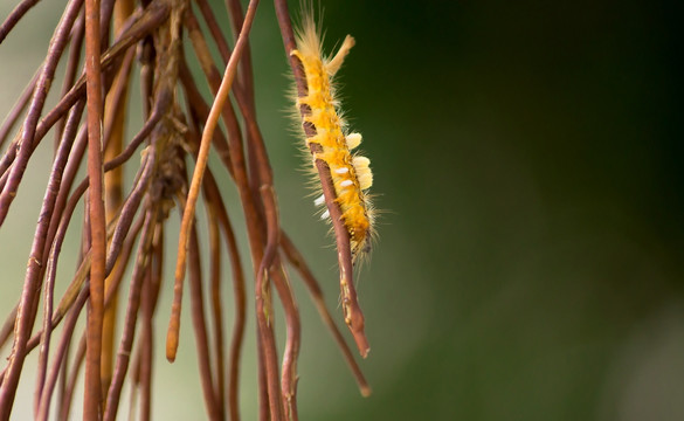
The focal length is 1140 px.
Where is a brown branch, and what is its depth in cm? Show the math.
Pixel: (323, 309)
Edge pixels: (282, 233), (368, 395)
Span in the image = sqrt((368 - 282)**2 + (395 - 233)**2) = 183 px
True span ~ 2.3 cm
Depth = focal length * true span / span in the image = 1140 * 2.3 / 183 = 14.3 cm
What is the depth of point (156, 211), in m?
0.13
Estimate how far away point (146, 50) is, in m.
0.13
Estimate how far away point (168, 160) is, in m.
0.13
